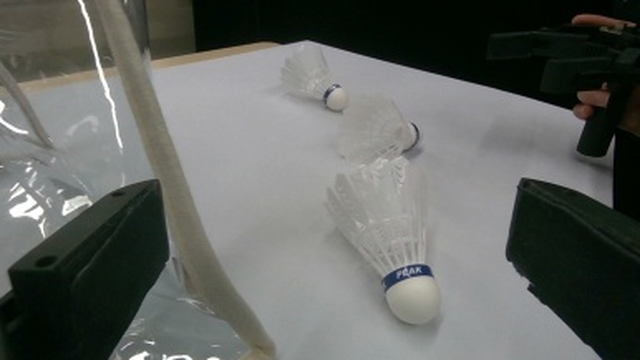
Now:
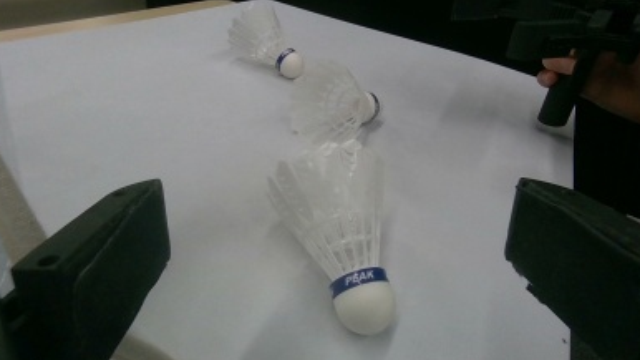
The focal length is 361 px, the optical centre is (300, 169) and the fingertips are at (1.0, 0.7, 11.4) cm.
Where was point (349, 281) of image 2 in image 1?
[400, 274]
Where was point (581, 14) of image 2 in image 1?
[611, 51]
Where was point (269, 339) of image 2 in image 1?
[330, 324]
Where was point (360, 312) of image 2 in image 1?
[409, 303]
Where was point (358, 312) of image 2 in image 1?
[408, 303]
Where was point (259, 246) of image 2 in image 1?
[316, 249]
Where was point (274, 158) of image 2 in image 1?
[327, 176]
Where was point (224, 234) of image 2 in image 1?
[286, 239]
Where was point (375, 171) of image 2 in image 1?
[421, 184]
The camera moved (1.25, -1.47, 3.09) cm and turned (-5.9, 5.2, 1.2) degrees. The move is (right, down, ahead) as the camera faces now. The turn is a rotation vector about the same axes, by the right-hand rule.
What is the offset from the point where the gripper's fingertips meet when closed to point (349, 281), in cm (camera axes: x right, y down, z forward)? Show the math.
In image 1: (400, 274)
Lens distortion: small
With the camera's turn undone = (400, 274) rotated by (5.9, -5.2, -1.2) degrees = (365, 231)
Disparity in y = 231 - 281 = -50 px
Pixels from centre = 231 - 169 = 62 px
Depth = (focal length * move down - pixels from centre * move ahead) / disparity = (361 * (-1.47) - 62 * 3.09) / (-50) = (-530.67 - 191.58) / (-50) = -722.25 / (-50) = 14.4 cm
Right of the camera = (x - centre x) * depth / focal length = (349 - 300) * 14.4 / 361 = 2.0 cm
Down from the camera = (y - centre y) * depth / focal length = (281 - 169) * 14.4 / 361 = 4.5 cm
Offset = (right, down, depth) - fingertips = (2.0, 4.5, 14.4) - (1.0, 0.7, 11.4) = (1.0, 3.8, 3.0) cm
If I closed now, would that point be between the fingertips? no
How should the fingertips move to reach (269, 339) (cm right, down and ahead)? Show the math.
In image 1: (330, 324)
Lens distortion: small
With the camera's turn undone = (330, 324) rotated by (5.9, -5.2, -1.2) degrees = (299, 281)
Disparity in y = 281 - 339 = -58 px
Pixels from centre = 281 - 169 = 112 px
Depth = (focal length * move down - pixels from centre * move ahead) / disparity = (361 * (-1.47) - 112 * 3.09) / (-58) = (-530.67 - 346.08) / (-58) = -876.75 / (-58) = 15.1 cm
Right of the camera = (x - centre x) * depth / focal length = (269 - 300) * 15.1 / 361 = -1.3 cm
Down from the camera = (y - centre y) * depth / focal length = (339 - 169) * 15.1 / 361 = 7.1 cm
Offset = (right, down, depth) - fingertips = (-1.3, 7.1, 15.1) - (1.0, 0.7, 11.4) = (-2.3, 6.4, 3.7) cm
If I closed now, would that point be between the fingertips? no
